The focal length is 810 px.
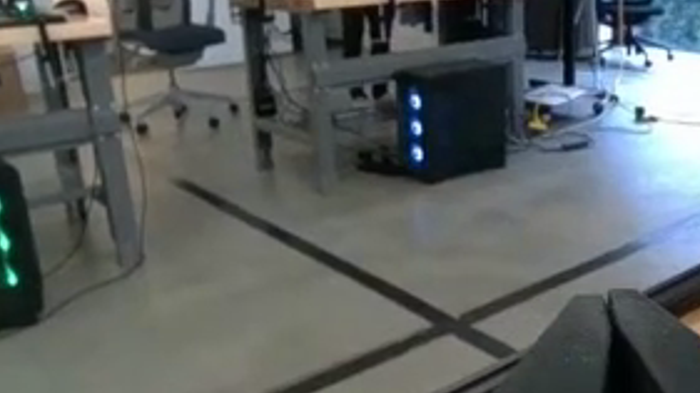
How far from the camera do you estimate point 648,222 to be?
112.82 inches

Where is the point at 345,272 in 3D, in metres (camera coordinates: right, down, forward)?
(-0.005, 0.248, 2.717)

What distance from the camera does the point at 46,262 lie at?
118.15 inches

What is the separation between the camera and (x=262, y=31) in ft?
12.162

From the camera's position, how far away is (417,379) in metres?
2.035

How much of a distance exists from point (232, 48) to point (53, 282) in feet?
8.910

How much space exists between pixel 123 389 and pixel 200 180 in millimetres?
1778

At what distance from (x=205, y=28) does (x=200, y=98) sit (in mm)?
416

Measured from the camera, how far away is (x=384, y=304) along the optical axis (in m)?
2.458

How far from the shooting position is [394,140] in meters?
3.748

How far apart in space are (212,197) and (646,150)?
2.015 m

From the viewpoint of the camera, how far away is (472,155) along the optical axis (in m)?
3.572

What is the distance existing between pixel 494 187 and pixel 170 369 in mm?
1649

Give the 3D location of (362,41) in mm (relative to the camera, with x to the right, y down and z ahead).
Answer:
(67, -698, 3682)

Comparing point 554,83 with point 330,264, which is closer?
point 330,264

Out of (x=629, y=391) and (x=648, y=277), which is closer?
(x=629, y=391)

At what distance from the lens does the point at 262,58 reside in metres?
3.729

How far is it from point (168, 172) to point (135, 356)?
1.793 m

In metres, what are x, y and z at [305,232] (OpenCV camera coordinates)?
(-0.151, 0.133, 3.108)

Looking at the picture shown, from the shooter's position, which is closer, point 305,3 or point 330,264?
point 330,264

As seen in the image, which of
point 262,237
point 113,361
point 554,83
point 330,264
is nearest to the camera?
point 113,361

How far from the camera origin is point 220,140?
177.69 inches

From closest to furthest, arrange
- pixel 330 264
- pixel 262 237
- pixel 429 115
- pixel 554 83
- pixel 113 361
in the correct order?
pixel 113 361 → pixel 330 264 → pixel 262 237 → pixel 429 115 → pixel 554 83
